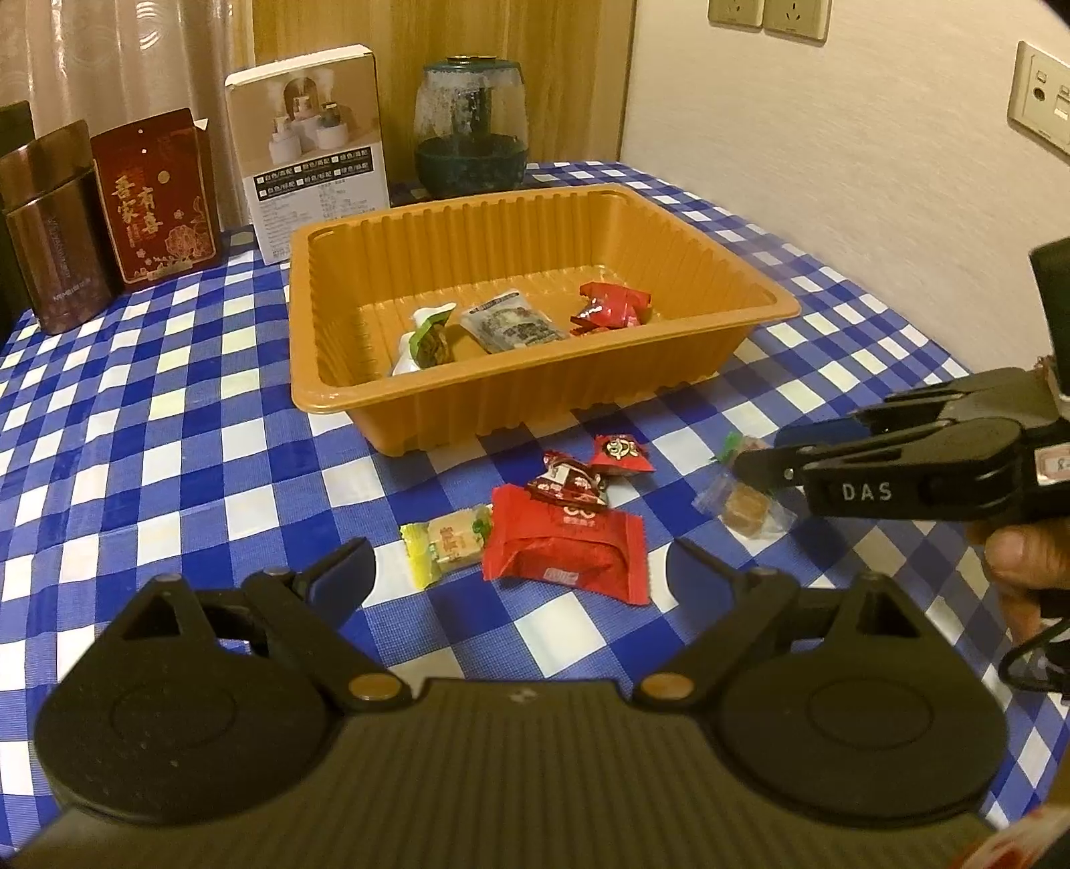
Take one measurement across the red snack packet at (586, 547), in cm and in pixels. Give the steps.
Real size ≈ 6.7 cm
Endpoints: (491, 531), (646, 557)
Apparent size = √((646 − 491)² + (557 − 531)²) = 157 px
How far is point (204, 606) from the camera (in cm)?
7.6
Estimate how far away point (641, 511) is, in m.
0.23
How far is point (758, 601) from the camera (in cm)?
7.9
